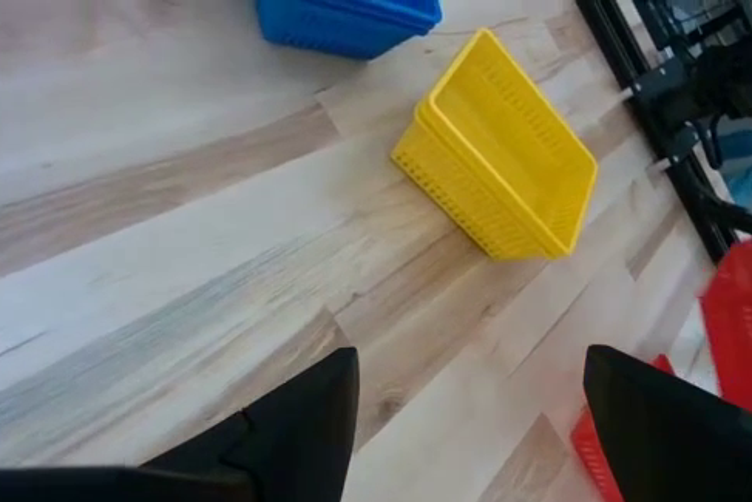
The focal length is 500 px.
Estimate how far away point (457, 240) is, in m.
0.40
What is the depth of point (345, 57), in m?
0.37
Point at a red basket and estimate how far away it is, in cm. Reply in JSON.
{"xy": [584, 445], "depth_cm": 41.4}
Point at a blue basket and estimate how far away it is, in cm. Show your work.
Pixel: (354, 28)
Endpoints: (261, 29), (430, 29)
Span in pixels = 430 - 261 = 169 px
Actual span ~ 11.1 cm
Depth = focal length * actual span / span in pixels = 500 * 11.1 / 169 = 32.8 cm
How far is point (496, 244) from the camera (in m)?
0.40
